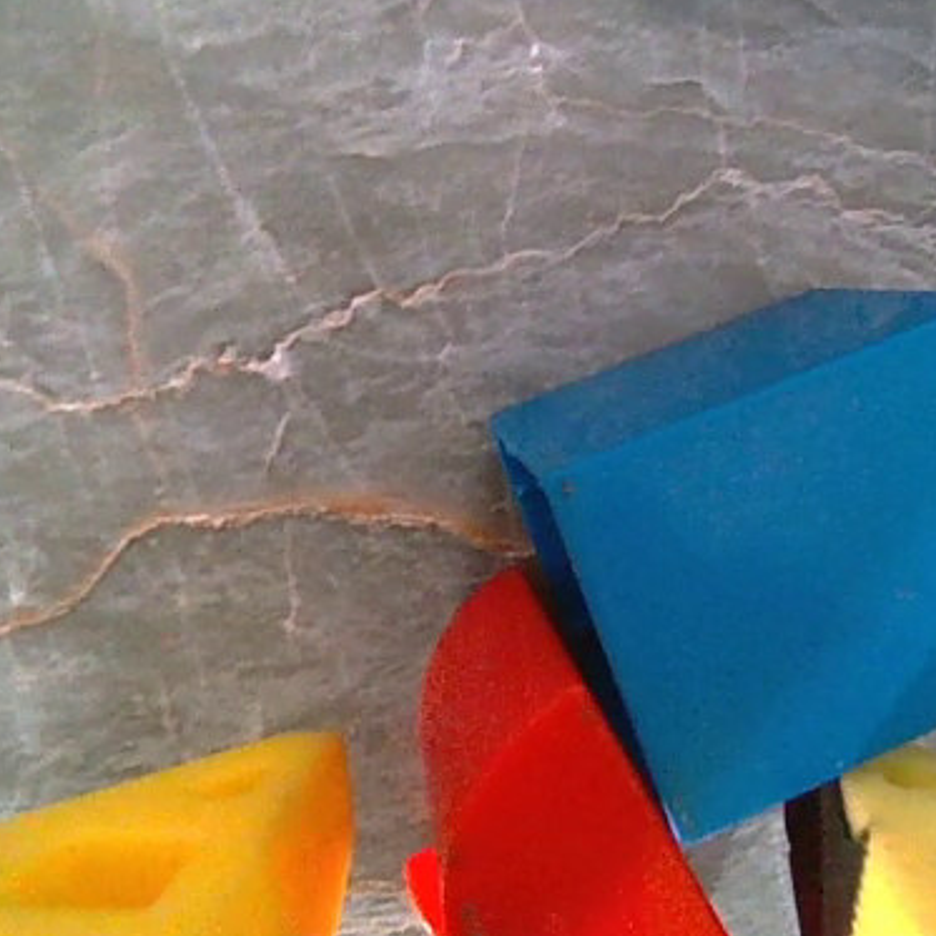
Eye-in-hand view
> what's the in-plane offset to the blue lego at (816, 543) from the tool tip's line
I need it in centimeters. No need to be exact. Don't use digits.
right two centimetres / up three centimetres
